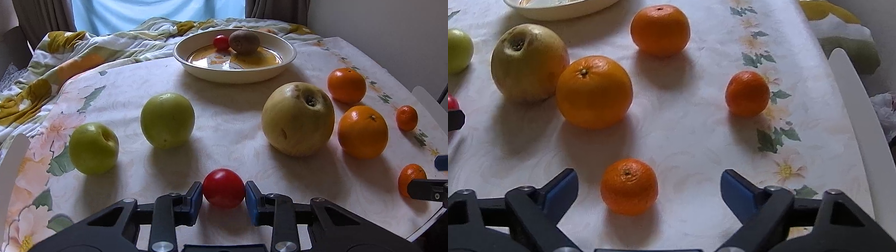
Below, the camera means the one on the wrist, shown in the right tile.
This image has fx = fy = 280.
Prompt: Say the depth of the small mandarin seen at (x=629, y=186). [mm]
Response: around 153 millimetres

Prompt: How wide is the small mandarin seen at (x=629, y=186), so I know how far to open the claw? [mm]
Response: around 34 millimetres

